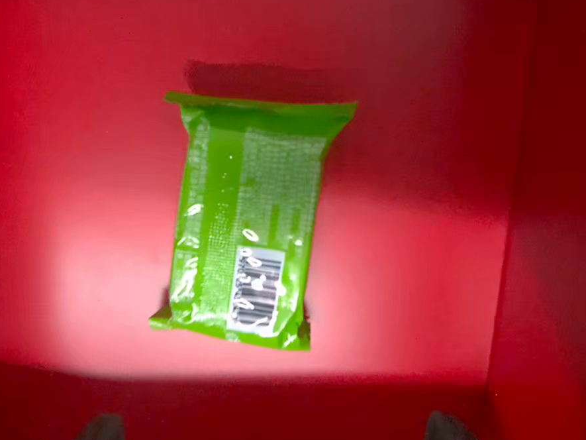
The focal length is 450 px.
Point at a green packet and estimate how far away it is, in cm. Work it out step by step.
Location: (258, 146)
Edge pixels: (244, 342), (260, 102)
Size in pixels = √((260 - 244)² + (342 - 102)²) = 241 px
Actual size ≈ 7.0 cm
Depth = focal length × actual size / size in pixels = 450 × 7.0 / 241 = 13.1 cm
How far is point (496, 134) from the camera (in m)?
0.138
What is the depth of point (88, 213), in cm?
15.0
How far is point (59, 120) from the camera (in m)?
0.142
